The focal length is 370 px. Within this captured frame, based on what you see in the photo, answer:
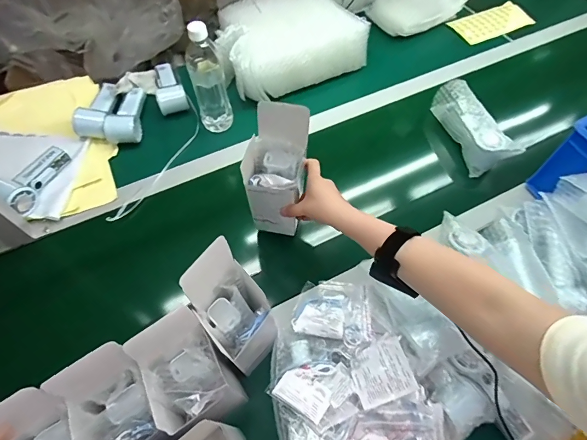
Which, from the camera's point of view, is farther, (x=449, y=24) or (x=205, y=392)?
(x=449, y=24)

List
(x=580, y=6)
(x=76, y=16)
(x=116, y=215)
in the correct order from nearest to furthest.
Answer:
(x=116, y=215)
(x=580, y=6)
(x=76, y=16)

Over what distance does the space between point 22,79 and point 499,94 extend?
1.89 meters

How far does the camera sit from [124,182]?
2.424 feet

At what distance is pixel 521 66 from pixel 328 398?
1433 millimetres

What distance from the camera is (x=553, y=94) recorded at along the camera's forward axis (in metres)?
1.52

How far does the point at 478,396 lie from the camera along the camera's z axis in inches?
19.34

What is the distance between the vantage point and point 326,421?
0.46 m

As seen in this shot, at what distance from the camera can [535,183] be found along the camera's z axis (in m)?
0.70

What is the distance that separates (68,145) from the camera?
75.0 centimetres

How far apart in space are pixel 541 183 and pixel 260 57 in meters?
0.59

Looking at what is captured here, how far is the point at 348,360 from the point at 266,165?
0.31m

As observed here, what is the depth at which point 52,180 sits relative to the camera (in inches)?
27.67

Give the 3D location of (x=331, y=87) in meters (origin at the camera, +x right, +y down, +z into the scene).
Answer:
(0.106, -0.367, 1.034)

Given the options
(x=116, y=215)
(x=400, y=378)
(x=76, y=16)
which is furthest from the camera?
(x=76, y=16)

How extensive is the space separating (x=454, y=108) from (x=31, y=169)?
0.82 meters

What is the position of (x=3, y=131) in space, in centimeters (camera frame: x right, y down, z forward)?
(-58.0, -17.8, 74.4)

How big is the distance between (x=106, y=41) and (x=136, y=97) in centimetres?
82.5

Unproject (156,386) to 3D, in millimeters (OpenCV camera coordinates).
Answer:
(-141, 170, 381)

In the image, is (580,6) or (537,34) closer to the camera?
(537,34)

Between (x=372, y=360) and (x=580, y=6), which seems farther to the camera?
(x=580, y=6)

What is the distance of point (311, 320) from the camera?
0.55 meters

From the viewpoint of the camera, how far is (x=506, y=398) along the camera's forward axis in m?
0.49
